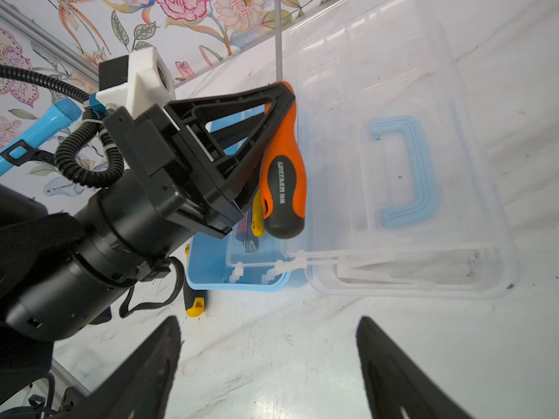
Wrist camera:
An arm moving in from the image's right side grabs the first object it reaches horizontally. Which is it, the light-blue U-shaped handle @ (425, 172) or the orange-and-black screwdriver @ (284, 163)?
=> the light-blue U-shaped handle
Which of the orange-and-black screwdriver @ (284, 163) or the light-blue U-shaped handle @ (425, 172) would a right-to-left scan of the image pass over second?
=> the orange-and-black screwdriver
